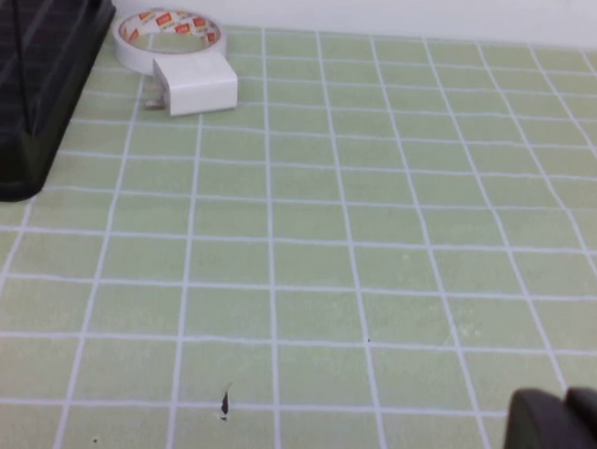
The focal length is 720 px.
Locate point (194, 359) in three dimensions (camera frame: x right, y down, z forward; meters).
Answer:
(-0.052, 0.067, 0.353)

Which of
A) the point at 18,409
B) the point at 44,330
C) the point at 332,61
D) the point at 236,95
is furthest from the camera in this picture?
the point at 332,61

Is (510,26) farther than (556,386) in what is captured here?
Yes

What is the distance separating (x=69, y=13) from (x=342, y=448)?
1.362 ft

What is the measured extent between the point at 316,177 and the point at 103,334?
0.19 metres

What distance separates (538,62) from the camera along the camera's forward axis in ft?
2.13

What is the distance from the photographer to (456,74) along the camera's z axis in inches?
24.33

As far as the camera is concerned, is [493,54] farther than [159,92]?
Yes

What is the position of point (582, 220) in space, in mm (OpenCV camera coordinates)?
(183, -2, 477)

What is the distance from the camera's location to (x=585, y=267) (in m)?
0.44

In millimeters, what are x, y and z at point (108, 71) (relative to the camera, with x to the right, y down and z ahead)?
(-148, -119, 562)

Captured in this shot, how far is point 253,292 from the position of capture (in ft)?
1.29

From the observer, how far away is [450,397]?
1.160ft

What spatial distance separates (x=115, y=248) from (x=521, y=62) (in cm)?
41.2

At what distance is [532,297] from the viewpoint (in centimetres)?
41.5

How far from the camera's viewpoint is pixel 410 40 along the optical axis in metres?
0.66

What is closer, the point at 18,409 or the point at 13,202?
the point at 18,409

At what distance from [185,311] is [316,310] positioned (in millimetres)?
70

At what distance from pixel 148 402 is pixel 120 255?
10.3 cm

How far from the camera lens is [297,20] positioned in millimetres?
656

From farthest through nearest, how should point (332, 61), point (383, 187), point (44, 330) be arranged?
point (332, 61) → point (383, 187) → point (44, 330)

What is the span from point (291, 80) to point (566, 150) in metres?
0.21

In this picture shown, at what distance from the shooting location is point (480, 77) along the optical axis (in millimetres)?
617
